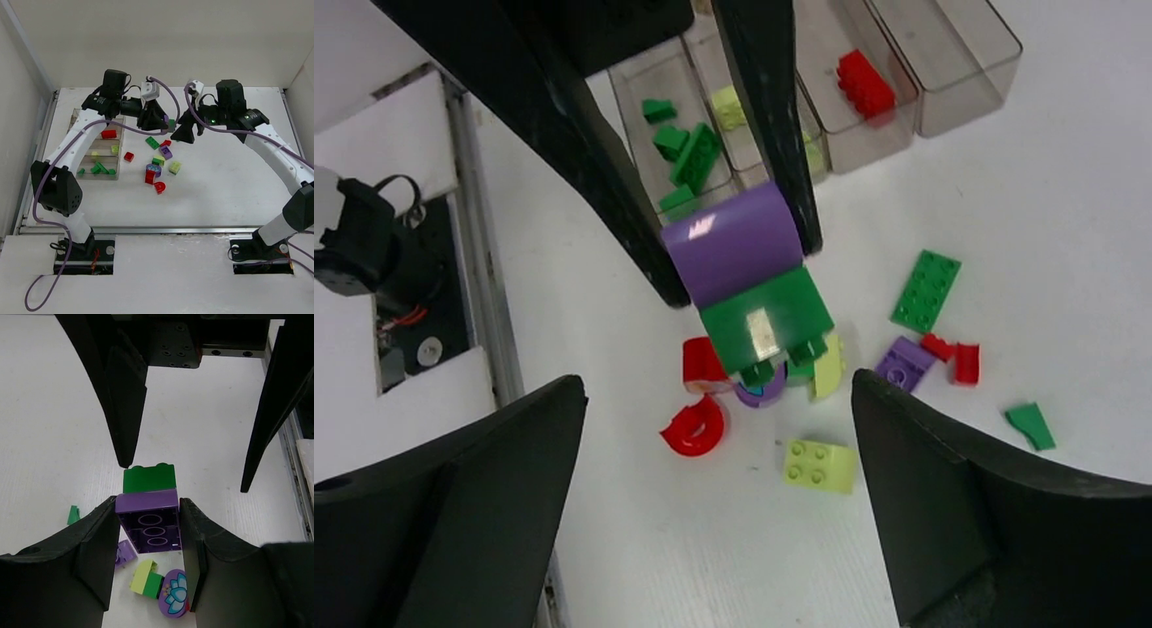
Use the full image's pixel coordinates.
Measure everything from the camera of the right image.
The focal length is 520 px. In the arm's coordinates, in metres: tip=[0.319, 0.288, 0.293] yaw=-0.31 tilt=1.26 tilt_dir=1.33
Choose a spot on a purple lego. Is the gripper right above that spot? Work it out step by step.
Purple lego: pixel (730, 242)
Going straight down, the gripper lands at: (805, 462)
Gap right in the picture ≈ 0.012 m, ignoring height (the point only appears left of the landing spot because of the viewpoint)
Gap up in the picture ≈ 0.028 m
Picture right, in the arm's axes = (cos(yaw), sin(yaw)) = (cos(-0.31), sin(-0.31)) = (0.952, -0.305)
Picture up, in the arm's axes = (-sin(yaw), cos(yaw)) = (0.305, 0.952)
Move = gap right × picture right + gap up × picture up = 0.012 × (0.952, -0.305) + 0.028 × (0.305, 0.952) = (0.020, 0.023) m
Target = tip + move = (0.319, 0.288) + (0.020, 0.023) = (0.339, 0.311) m
Distance to move = √(0.020² + 0.023²) = 0.030 m
Lined up (within 0.02 m)? 0.030 ≥ 0.02, so no
